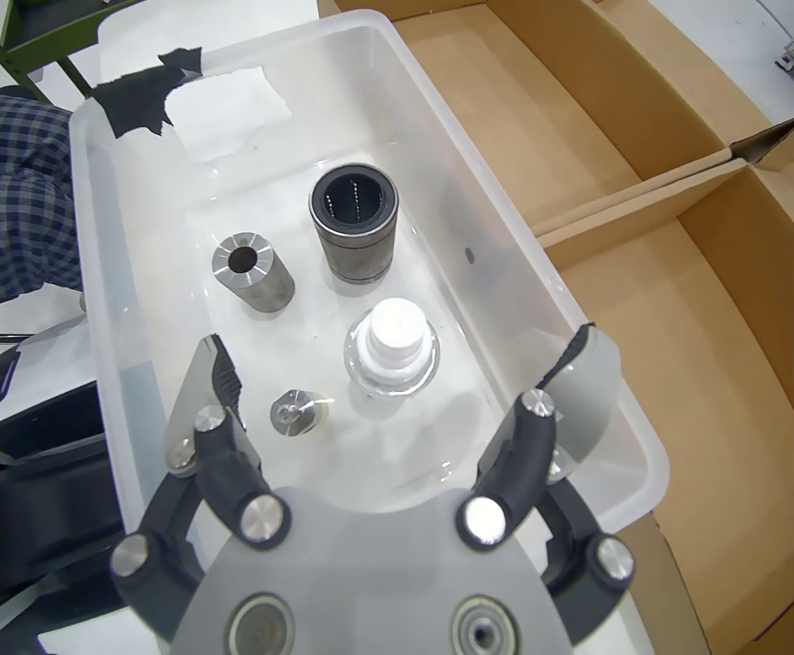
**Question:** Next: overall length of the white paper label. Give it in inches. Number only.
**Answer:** 2.8

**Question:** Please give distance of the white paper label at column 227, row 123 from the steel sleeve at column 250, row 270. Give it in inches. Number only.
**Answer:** 4.4

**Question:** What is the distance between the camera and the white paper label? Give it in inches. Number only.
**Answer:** 7.8

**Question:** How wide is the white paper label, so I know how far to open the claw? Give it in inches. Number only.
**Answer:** 1.7

